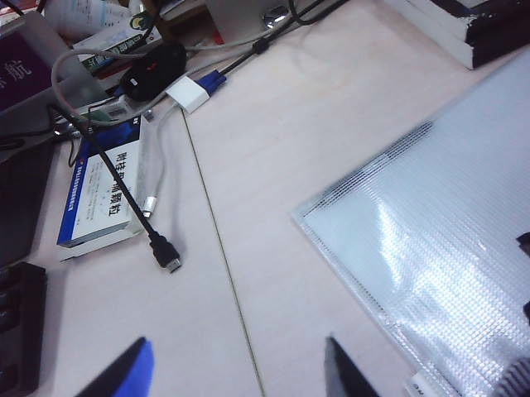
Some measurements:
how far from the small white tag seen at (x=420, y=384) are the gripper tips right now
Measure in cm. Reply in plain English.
From the fingertips, the distance to the small white tag seen at (x=420, y=384) comes to 21.7 centimeters.
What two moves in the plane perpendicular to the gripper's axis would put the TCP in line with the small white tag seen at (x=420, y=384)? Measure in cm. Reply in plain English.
The alignment correction needed for the small white tag seen at (x=420, y=384) in the gripper's frame is 11.0 centimeters to the right and 15.8 centimeters down.
